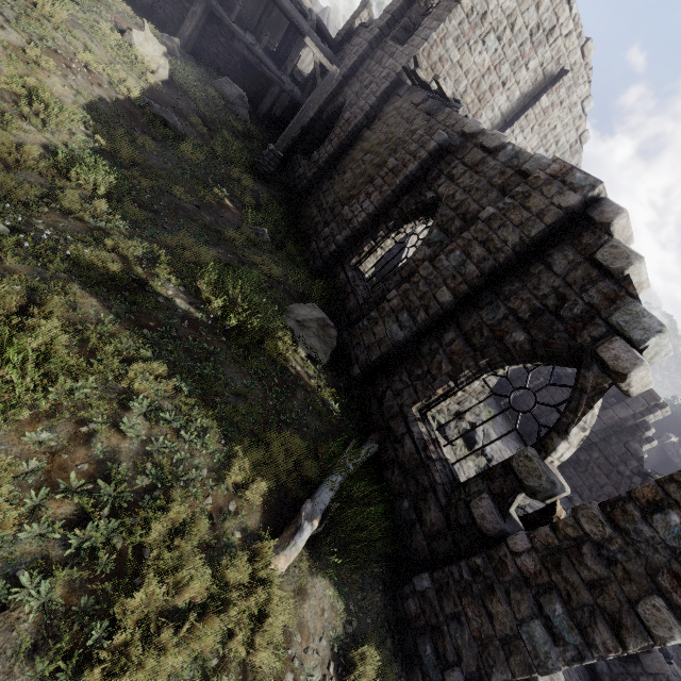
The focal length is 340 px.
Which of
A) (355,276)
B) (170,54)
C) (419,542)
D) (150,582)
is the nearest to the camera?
(150,582)

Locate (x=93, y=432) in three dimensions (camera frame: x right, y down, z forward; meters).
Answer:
(-2.59, 0.96, 3.56)

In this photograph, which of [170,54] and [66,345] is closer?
[66,345]

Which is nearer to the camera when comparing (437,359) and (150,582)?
(150,582)

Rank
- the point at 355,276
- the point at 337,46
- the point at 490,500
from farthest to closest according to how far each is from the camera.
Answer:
1. the point at 337,46
2. the point at 355,276
3. the point at 490,500

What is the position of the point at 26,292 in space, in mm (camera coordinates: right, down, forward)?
(-3759, -579, 4070)

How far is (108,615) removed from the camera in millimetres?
2805

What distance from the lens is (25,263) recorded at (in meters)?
4.28

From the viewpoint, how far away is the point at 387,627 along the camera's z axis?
5.15 m

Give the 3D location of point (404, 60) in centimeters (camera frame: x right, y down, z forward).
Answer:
(234, -1020, 1239)

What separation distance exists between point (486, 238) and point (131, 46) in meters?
12.8

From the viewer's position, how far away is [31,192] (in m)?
5.66

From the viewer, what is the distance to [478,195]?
795 cm

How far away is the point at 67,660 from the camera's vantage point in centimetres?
251

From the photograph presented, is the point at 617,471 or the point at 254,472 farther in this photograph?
the point at 617,471

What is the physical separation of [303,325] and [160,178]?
5737 mm

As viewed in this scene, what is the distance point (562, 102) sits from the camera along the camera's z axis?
14.3m

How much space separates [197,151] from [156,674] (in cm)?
1287

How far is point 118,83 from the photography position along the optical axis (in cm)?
980

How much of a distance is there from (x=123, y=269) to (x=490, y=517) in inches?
279

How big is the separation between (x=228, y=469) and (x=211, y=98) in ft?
52.6

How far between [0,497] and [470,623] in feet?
18.3

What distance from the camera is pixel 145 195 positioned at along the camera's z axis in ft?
27.2
